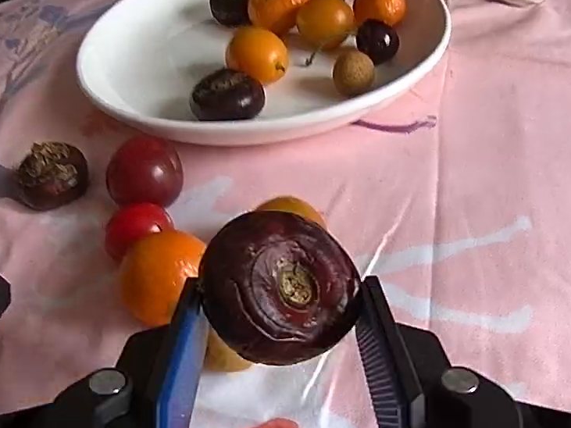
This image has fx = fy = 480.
(1) Is it correct to say that the big dark purple fruit located at (276, 281) sits nearer to the camera than the tangerine located at (155, 267)?
a. no b. yes
Solution: b.
(2) To put a marker next to the big dark purple fruit located at (276, 281) on the side farthest from the small red fruit located at (133, 221), should it go on the left or right of the big dark purple fruit located at (276, 281) in the photo?
a. right b. left
Solution: a.
(3) If the tangerine located at (155, 267) and the big dark purple fruit located at (276, 281) swapped places, would the tangerine located at (155, 267) end up farther from the camera than it is now?
a. no b. yes
Solution: a.
(4) If someone named the wrong side of the big dark purple fruit located at (276, 281) for the tangerine located at (155, 267) from the camera's view, which side would a correction say: right or left?
a. right b. left
Solution: b.
(5) If the photo were rotated 180 degrees, which side would the small red fruit located at (133, 221) end up on, left or right?
a. right b. left
Solution: a.
